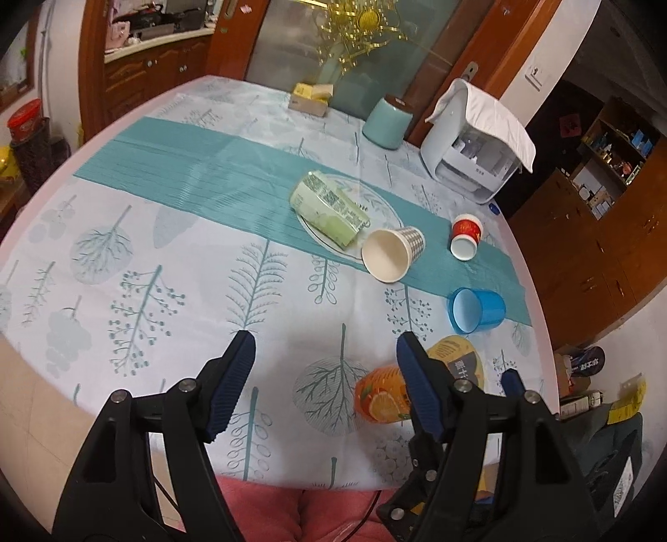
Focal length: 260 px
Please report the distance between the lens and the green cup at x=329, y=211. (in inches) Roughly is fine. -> 17 inches.
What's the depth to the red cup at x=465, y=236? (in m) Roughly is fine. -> 0.56 metres.
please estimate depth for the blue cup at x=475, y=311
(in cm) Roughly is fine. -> 43 centimetres.
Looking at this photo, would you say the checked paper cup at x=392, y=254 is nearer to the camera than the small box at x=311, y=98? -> Yep.
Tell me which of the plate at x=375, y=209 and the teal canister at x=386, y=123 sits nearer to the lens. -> The plate.
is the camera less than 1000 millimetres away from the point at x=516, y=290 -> Yep.
